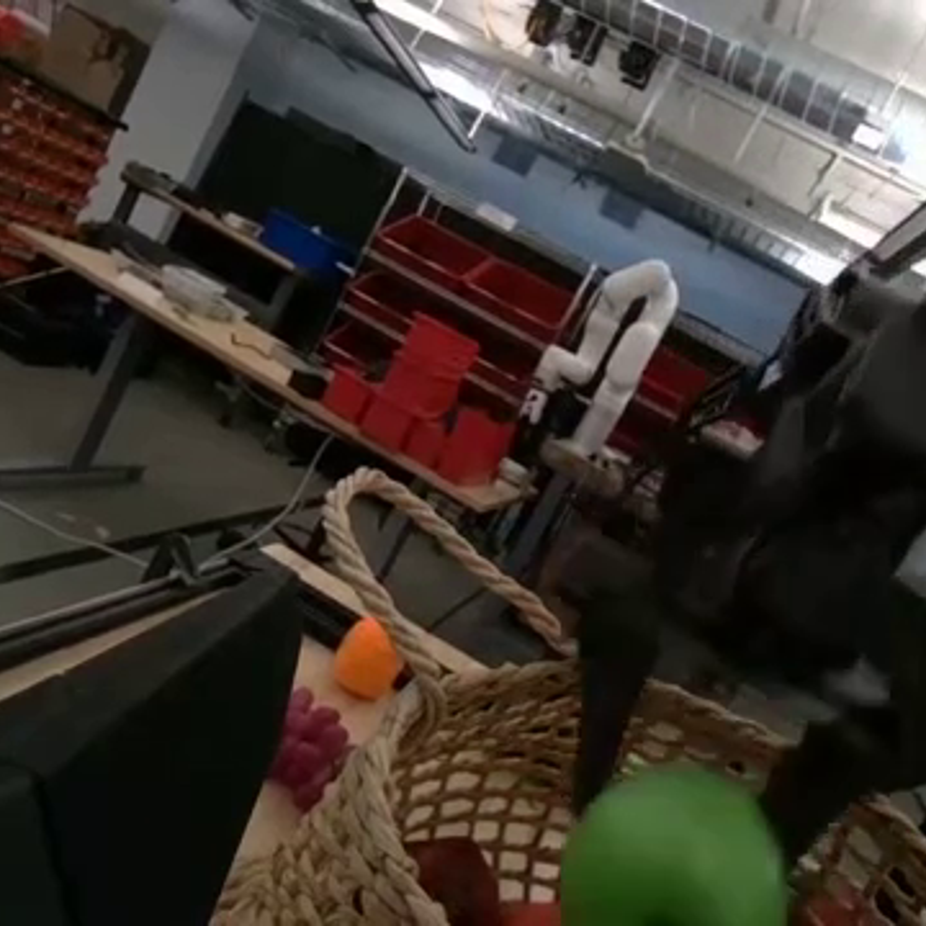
Question: Still short of the basket at [459, 772] after the jaws advance 10 centimetres straight ahead? Return a boolean.
Answer: true

Question: To point the jaws dead-on at the basket at [459, 772], how much should they move horizontally and vertically in the end effector's frame?
Answer: 4.5 centimetres to the left / 23.1 centimetres down

